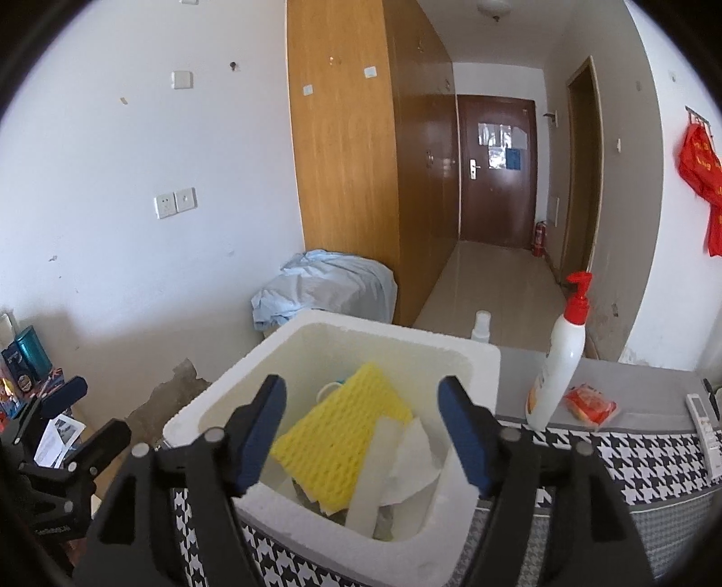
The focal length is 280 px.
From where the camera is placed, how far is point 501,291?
218.6cm

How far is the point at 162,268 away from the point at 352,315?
2.634ft

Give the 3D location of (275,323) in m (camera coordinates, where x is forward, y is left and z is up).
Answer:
(1.200, 0.382, -0.073)

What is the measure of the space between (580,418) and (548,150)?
11.869 feet

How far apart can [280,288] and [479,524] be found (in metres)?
1.233

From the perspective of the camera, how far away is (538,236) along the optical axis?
111.86 inches

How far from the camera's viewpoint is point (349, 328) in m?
0.229

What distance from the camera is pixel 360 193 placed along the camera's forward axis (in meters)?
1.298

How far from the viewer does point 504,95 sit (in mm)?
2327

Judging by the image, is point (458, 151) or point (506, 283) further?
point (458, 151)

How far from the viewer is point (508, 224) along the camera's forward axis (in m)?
3.136

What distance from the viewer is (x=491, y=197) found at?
10.120 feet

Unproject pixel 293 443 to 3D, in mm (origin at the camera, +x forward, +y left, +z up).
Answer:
(170, 47, -94)

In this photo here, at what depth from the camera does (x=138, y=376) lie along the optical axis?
0.775 metres

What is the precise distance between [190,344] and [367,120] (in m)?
1.278

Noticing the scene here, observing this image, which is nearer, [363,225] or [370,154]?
[370,154]

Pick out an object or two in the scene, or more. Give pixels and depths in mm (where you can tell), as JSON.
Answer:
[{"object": "remote control", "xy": [704, 415]}, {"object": "light blue cloth", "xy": [325, 289], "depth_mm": 1218}, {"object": "small clear bottle", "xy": [481, 327]}, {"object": "white foam box", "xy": [217, 407], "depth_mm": 156}, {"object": "wooden wardrobe", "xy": [347, 157], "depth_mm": 1228}, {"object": "white foam sheet", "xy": [397, 455]}]

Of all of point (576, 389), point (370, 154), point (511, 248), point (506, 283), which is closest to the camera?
point (576, 389)
